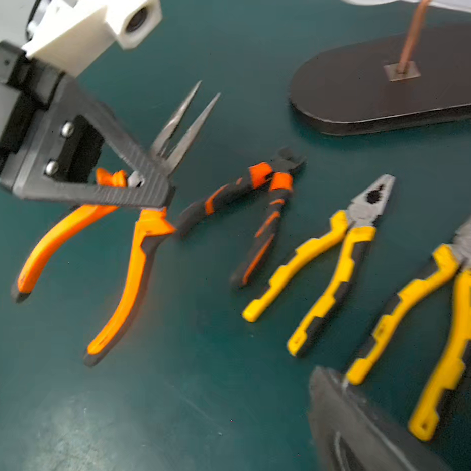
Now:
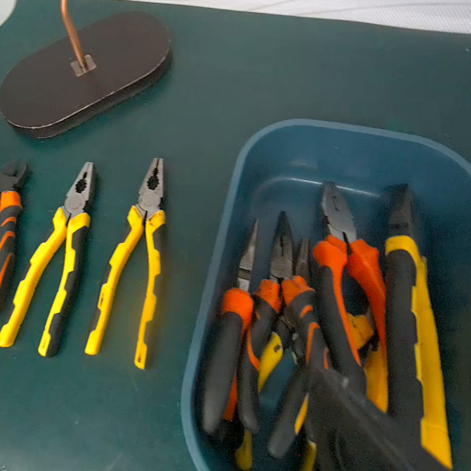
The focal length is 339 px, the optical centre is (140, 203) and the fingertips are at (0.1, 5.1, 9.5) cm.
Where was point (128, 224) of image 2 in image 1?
[434, 262]
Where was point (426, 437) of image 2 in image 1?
out of view
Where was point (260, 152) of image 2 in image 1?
out of view
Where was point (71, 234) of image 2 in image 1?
[352, 243]
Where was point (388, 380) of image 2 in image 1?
out of view
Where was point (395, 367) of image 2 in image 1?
out of view
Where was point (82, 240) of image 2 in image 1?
[361, 254]
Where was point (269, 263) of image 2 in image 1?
out of view
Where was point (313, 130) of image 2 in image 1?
out of view
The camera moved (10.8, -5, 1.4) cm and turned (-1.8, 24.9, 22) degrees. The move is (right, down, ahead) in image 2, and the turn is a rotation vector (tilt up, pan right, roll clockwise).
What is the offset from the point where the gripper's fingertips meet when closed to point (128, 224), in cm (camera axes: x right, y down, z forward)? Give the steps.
In image 1: (434, 262)
Lens distortion: small
Corrected for the turn = (434, 262) rotated by (1.8, -24.9, -22) degrees = (238, 175)
Shift in x = 238 - 128 = 110 px
Pixels from centre = 238 - 140 = 98 px
Depth = (focal length * move right - pixels from centre * move ahead) / shift = (339 * 10.8 - 98 * 1.4) / 110 = (3661.2 - 137.2) / 110 = 3524 / 110 = 32.0 cm
Right of the camera = (x - centre x) * depth / focal length = (128 - 140) * 32.0 / 339 = -1.1 cm
Down from the camera = (y - centre y) * depth / focal length = (224 - 203) * 32.0 / 339 = 2.0 cm
From the fingertips = (right, down, depth) - fingertips = (-1.1, 2.0, 32.0) - (0.1, 5.1, 9.5) = (-1.2, -3.1, 22.5) cm
Is that point where the fingertips would close? no
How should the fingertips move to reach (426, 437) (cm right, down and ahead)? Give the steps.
In image 1: out of view, so can't triangulate
Estimated depth ~ 19.2 cm
Right of the camera ~ 16.2 cm
Down from the camera ~ 12.5 cm
From the fingertips = (right, down, depth) - fingertips = (16.2, 12.5, 19.2) - (0.1, 5.1, 9.5) = (16.1, 7.4, 9.7) cm
Is that point where the fingertips would close? no
